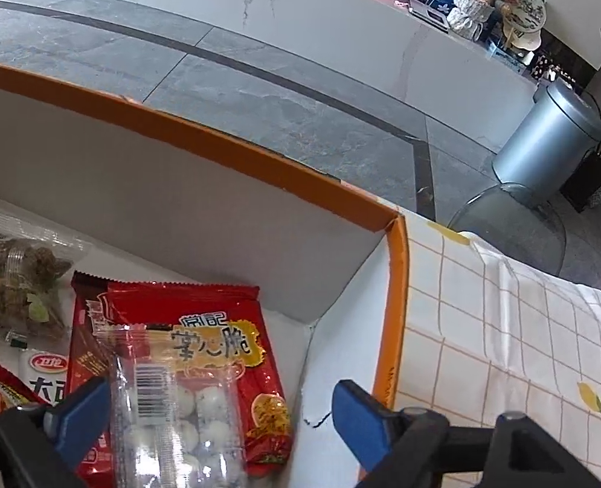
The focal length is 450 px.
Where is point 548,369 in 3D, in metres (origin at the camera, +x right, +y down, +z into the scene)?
(0.225, 0.104, 0.349)

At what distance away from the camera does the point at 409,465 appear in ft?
0.23

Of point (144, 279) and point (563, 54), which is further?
point (563, 54)

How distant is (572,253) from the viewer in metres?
1.33

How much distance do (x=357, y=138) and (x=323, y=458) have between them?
111.3cm

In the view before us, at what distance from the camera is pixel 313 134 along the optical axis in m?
1.15

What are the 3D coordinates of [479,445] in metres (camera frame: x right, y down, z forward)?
(0.039, 0.040, 0.082)

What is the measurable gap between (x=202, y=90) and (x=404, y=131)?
61.4 cm

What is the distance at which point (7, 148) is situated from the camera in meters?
0.21

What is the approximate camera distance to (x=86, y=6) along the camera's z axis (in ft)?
4.04

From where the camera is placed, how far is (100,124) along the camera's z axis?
7.66 inches

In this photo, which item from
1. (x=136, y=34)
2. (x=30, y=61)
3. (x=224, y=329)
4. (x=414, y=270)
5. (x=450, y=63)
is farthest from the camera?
(x=450, y=63)

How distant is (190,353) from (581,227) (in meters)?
1.73

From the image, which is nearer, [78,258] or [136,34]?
[78,258]

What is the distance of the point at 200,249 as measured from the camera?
243mm

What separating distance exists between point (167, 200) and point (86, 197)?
5.1 cm

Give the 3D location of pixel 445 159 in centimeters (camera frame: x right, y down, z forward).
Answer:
(44.9, -26.0, 132.7)

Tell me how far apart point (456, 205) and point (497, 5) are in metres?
0.75

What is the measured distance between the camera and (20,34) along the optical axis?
3.425 feet

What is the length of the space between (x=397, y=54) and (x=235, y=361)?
1.36m

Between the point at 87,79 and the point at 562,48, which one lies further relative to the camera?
the point at 562,48

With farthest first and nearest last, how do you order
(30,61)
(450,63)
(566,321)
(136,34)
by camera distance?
(450,63) → (136,34) → (30,61) → (566,321)

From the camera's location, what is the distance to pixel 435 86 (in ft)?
4.57
